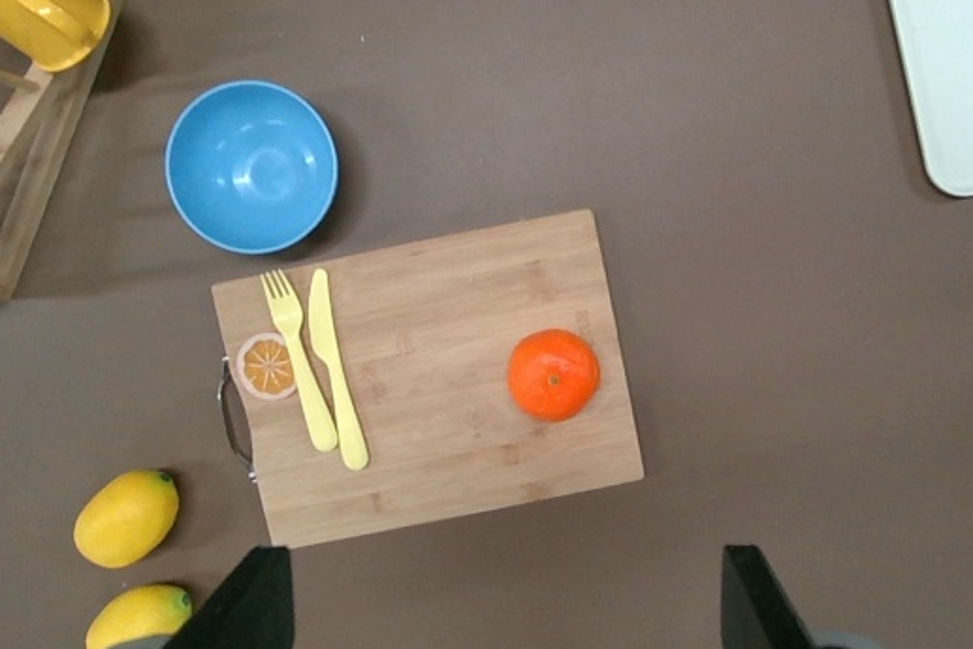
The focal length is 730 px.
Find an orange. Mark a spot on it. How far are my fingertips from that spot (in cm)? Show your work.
Where the fingertips would meet: pixel (509, 561), depth ≈ 16.4 cm
Orange: pixel (552, 367), depth ≈ 56.4 cm
Forward = object depth - fingertip depth = 56.4 - 16.4 = 40.0 cm
Right of the fingertips ≈ 0.8 cm
Down from the fingertips ≈ 0.1 cm
Distance = sqrt(forward^2 + right^2 + down^2) = sqrt(40.0^2 + 0.8^2 + 0.1^2) = 40.0 cm
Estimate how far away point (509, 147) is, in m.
0.624
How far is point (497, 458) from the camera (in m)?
0.627
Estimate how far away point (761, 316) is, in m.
0.636
